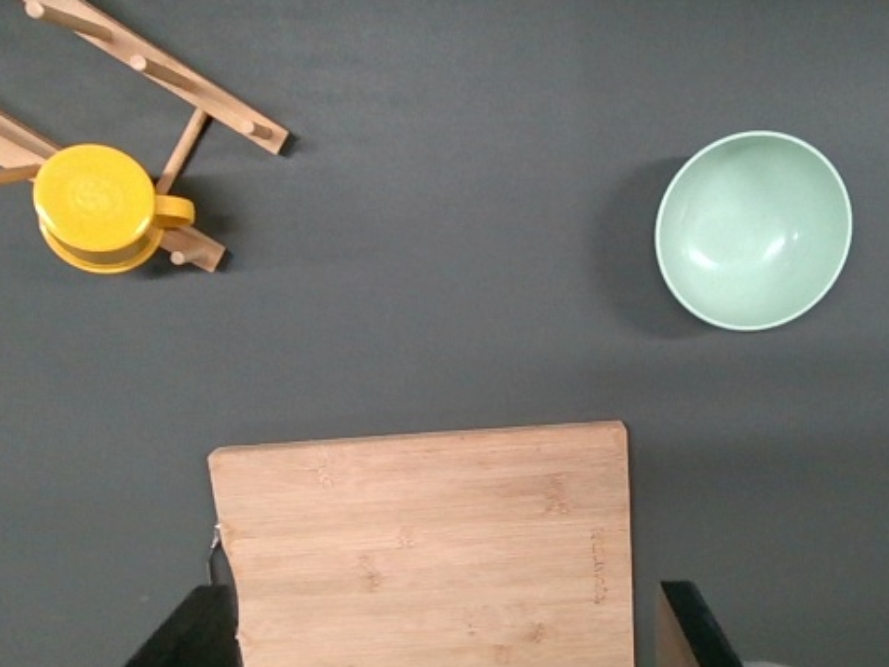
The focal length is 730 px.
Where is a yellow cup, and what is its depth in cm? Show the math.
Location: (101, 209)
Edge pixels: (41, 167), (153, 250)
Size in pixels = √((153 − 41)² + (250 − 167)²) = 139 px
Physical size ≈ 8.3 cm
Depth = focal length × physical size ÷ size in pixels = 730 × 8.3 ÷ 139 = 43.6 cm
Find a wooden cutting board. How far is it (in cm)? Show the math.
Location: (440, 567)
Edge pixels: (235, 581), (630, 556)
Size in pixels = √((630 − 235)² + (581 − 556)²) = 396 px
Physical size ≈ 32.3 cm
Depth = focal length × physical size ÷ size in pixels = 730 × 32.3 ÷ 396 = 59.5 cm
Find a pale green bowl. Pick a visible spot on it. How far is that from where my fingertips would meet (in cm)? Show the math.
Where the fingertips would meet: pixel (448, 629), depth ≈ 16.4 cm
Pale green bowl: pixel (755, 217), depth ≈ 52.7 cm
Ahead = object depth − fingertip depth = 52.7 − 16.4 = 36.3 cm
Right of the fingertips ≈ 20.2 cm
Down from the fingertips ≈ -16.4 cm
Total distance = √(ahead² + right² + down²) = √(36.3² + 20.2² + (-16.4)²) = 44.7 cm
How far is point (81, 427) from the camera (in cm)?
57.7
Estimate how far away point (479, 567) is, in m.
0.586
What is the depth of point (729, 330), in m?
0.559
